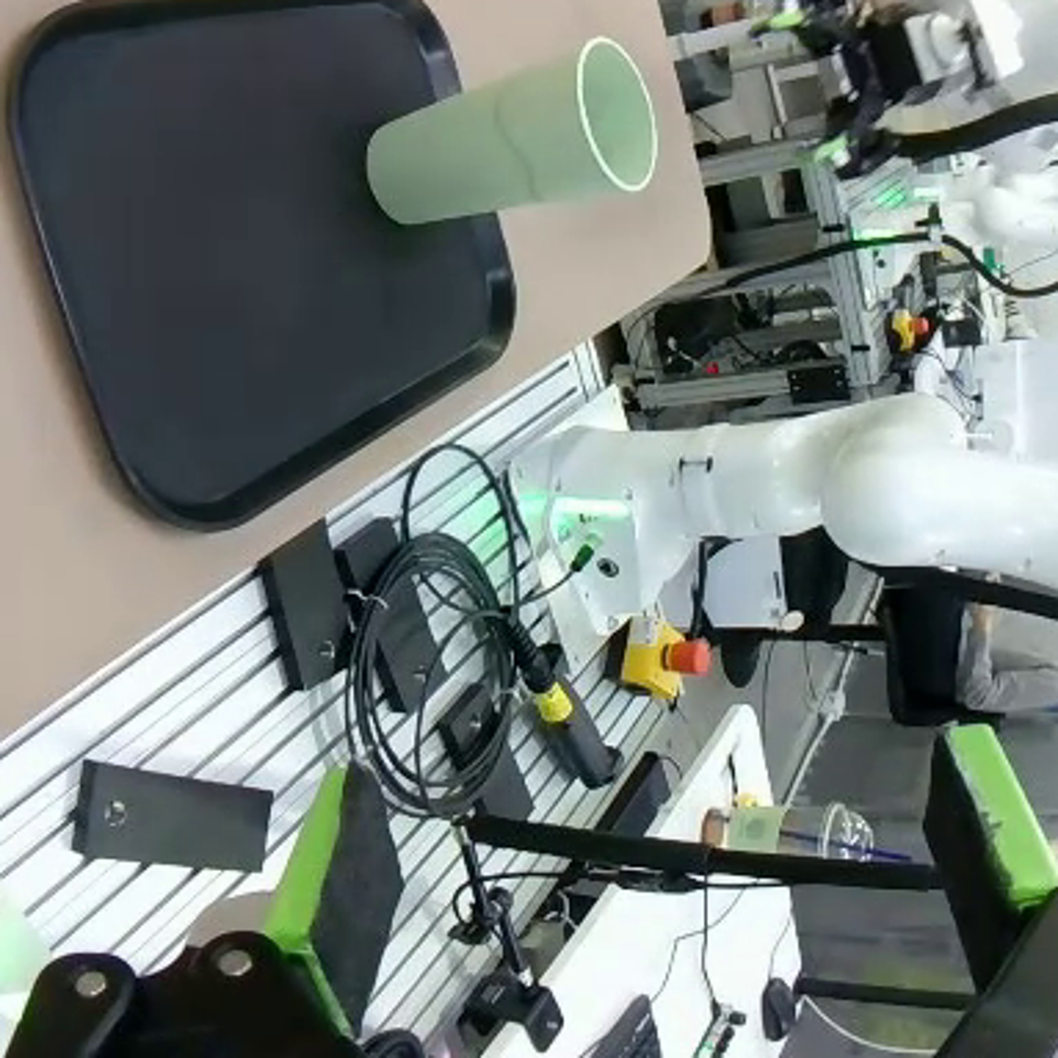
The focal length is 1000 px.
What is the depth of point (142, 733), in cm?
58.1
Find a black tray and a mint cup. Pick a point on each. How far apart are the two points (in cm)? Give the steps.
Black tray: pixel (261, 324), depth ≈ 50.6 cm
Mint cup: pixel (562, 131), depth ≈ 50.5 cm
Offset in the image plane ≈ 18.8 cm
Depth offset = 50.6 − 50.5 = 0.1 cm
Straight-line distance = √(offset in the image plane² + depth offset²) = √(18.8² + 0.1²) = 18.8 cm
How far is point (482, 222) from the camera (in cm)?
67.4
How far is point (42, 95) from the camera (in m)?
0.387
